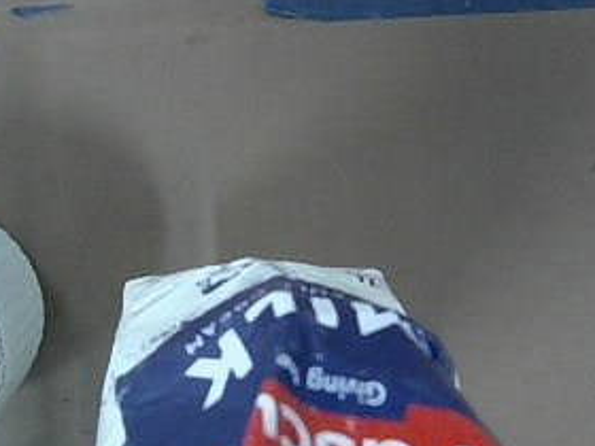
**Question:** Can you measure the spot at column 90, row 69 to the carton at column 309, row 436, in m?
**Answer:** 0.225 m

**Question:** Please compute the straight-line distance between the spot at column 462, row 304 and the spot at column 43, row 251. Measure in m.
**Answer:** 0.146 m

**Question:** What's the range from the camera to the carton at column 309, row 436, in m?
**Answer:** 0.127 m

